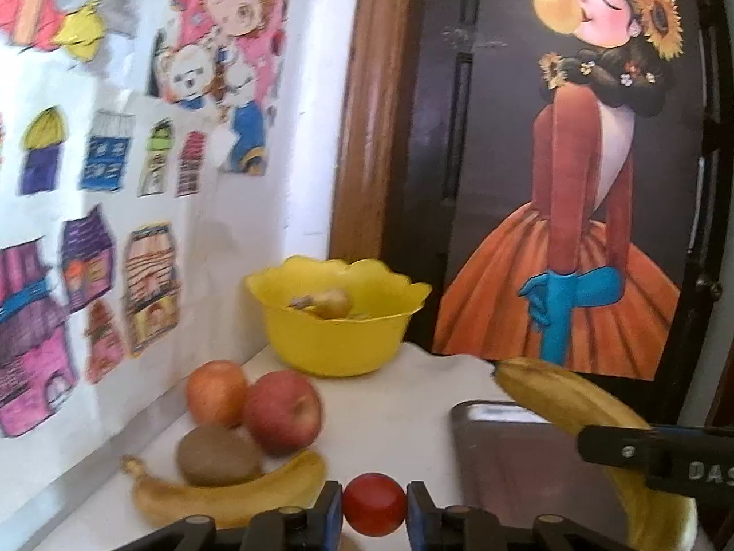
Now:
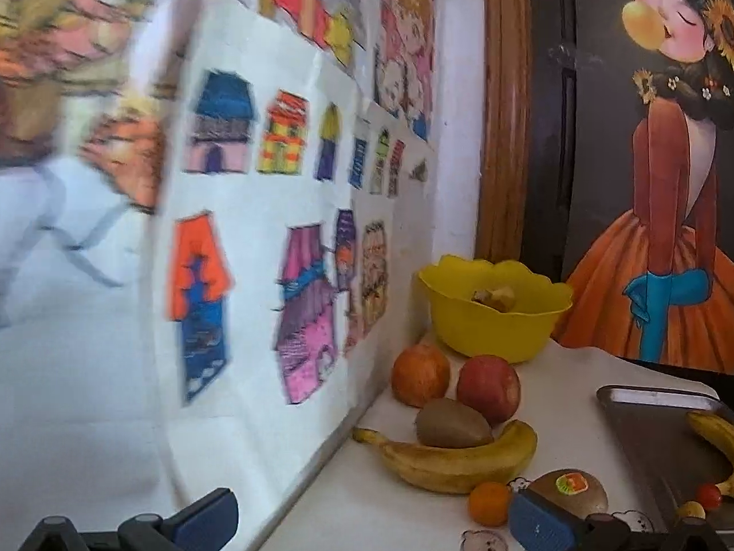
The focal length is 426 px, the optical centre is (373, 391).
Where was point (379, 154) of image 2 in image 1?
[155, 150]
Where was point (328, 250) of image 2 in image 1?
[53, 267]
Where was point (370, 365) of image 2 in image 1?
[154, 384]
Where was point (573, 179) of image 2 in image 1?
[461, 170]
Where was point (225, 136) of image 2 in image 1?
out of view
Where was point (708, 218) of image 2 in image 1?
[622, 211]
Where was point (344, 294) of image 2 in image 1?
[80, 313]
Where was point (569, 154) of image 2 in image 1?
[459, 144]
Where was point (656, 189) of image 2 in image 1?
[560, 181]
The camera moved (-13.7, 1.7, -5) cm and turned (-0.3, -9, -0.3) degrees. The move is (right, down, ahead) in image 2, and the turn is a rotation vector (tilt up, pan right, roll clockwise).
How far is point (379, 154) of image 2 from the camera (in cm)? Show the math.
Same point in image 1: (155, 150)
Lens distortion: too large to triangulate
Depth ≈ 34.7 cm
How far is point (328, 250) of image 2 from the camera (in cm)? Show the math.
Same point in image 1: (53, 267)
Lens distortion: too large to triangulate
Depth ≈ 28.5 cm
